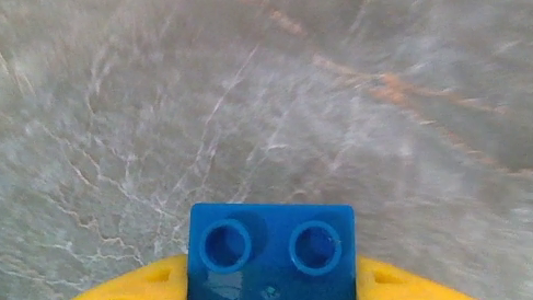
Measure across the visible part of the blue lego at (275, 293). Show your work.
True size: about 3.0 cm
Edge pixels: (188, 293), (355, 293)
Size in pixels = 355 - 188 = 167 px
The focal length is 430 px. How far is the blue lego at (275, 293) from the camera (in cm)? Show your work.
Depth = focal length * true size / size in pixels = 430 * 3.0 / 167 = 7.7 cm
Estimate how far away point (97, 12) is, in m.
0.16
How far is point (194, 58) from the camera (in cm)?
15.0
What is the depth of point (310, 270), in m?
0.08
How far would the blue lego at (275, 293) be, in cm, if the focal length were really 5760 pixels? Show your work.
Depth = focal length * true size / size in pixels = 5760 * 3.0 / 167 = 103.5 cm
